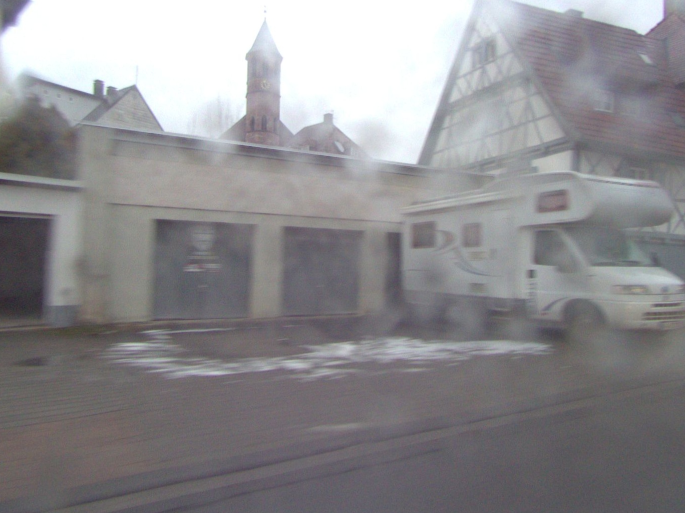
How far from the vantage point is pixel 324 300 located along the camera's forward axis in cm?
1277

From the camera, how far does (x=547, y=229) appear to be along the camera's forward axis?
9.20 m

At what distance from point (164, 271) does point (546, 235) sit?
7.87 m

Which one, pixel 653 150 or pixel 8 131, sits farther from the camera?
pixel 653 150

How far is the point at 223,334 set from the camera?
359 inches

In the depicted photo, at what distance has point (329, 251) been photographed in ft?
42.1

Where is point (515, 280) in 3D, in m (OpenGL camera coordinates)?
(3.30, -0.45, -9.72)

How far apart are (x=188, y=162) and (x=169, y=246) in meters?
1.86

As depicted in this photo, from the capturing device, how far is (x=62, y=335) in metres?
8.99

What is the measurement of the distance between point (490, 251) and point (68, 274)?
8.43 m

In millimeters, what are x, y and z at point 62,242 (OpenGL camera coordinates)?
(-5468, 253, -9280)

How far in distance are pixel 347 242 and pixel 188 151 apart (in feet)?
15.5

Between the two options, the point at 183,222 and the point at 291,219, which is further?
the point at 291,219

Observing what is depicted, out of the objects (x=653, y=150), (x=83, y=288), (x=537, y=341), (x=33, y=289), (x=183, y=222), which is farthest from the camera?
(x=653, y=150)

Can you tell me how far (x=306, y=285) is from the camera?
1253cm

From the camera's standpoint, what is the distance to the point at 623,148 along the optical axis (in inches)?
608

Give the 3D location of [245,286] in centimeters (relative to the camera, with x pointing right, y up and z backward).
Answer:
(-233, -68, -1166)

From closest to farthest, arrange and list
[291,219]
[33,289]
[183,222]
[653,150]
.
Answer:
[183,222]
[291,219]
[33,289]
[653,150]

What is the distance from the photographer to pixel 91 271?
961 cm

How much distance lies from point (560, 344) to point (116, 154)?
908cm

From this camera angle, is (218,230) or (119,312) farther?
(218,230)

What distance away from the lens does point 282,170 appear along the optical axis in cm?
1193

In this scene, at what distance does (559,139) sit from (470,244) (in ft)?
22.6
